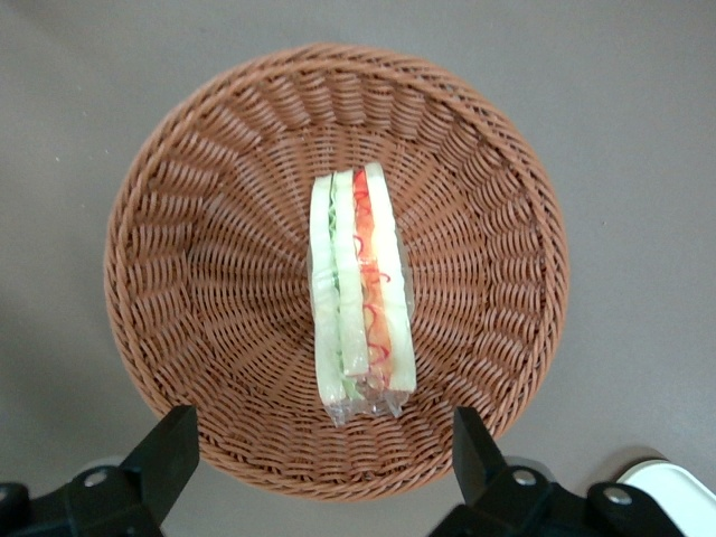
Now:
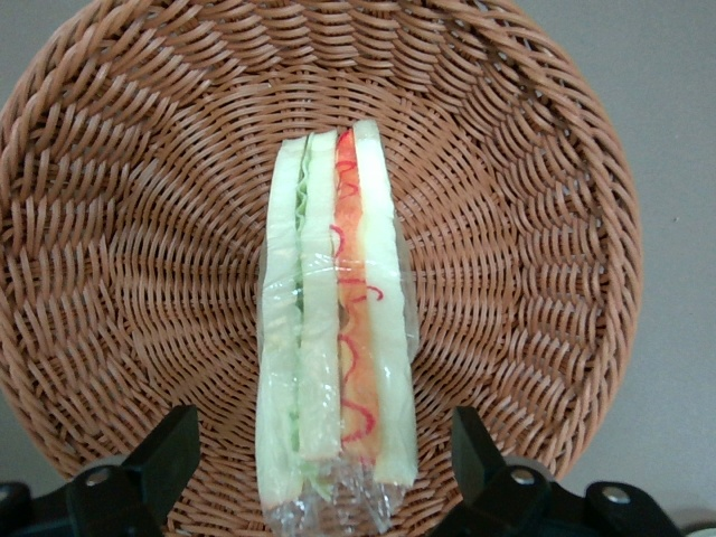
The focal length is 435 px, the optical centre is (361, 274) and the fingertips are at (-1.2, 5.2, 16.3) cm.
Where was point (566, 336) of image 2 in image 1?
[522, 309]
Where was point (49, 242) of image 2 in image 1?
[152, 255]
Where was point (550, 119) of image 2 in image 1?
[499, 158]
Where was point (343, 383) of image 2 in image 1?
[368, 333]
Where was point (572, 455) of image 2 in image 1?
[529, 395]
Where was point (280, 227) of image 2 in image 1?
[319, 238]
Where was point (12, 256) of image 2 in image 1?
[131, 265]
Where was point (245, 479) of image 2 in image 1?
[290, 429]
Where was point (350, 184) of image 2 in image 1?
[365, 207]
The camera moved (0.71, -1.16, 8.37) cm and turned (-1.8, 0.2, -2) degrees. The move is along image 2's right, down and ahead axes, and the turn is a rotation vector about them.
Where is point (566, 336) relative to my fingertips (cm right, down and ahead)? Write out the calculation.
In image 1: (522, 309)
Lens distortion: small
Without the rotation = (522, 309) rotated by (1.8, -0.2, 2) degrees = (519, 301)
Parallax in x = 519 - 566 = -47 px
Pixels from centre = 519 - 361 = 158 px
Depth = (focal length * move right - pixels from centre * move ahead) / parallax = (435 * 0.71 - 158 * 8.37) / (-47) = (308.85 - 1322.46) / (-47) = -1013.61 / (-47) = 21.6 cm
Right of the camera = (x - centre x) * depth / focal length = (566 - 361) * 21.6 / 435 = 10.2 cm
Down from the camera = (y - centre y) * depth / focal length = (336 - 274) * 21.6 / 435 = 3.1 cm
From the fingertips = (right, down, depth) - fingertips = (10.2, 3.1, 21.6) - (-1.2, 5.2, 16.3) = (11.4, -2.1, 5.3) cm
Between the fingers? no
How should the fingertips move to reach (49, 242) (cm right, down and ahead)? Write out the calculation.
In image 1: (152, 255)
Lens distortion: small
Without the rotation = (152, 255) rotated by (1.8, -0.2, 2) degrees = (151, 234)
Parallax in x = 151 - 49 = 102 px
Pixels from centre = 151 - 361 = -210 px
Depth = (focal length * move right - pixels from centre * move ahead) / parallax = (435 * 0.71 - (-210) * 8.37) / 102 = (308.85 - (-1757.7)) / 102 = 2066.55 / 102 = 20.3 cm
Right of the camera = (x - centre x) * depth / focal length = (49 - 361) * 20.3 / 435 = -14.6 cm
Down from the camera = (y - centre y) * depth / focal length = (242 - 274) * 20.3 / 435 = -1.5 cm
From the fingertips = (right, down, depth) - fingertips = (-14.6, -1.5, 20.3) - (-1.2, 5.2, 16.3) = (-13.4, -6.7, 4.0) cm
Between the fingers? no
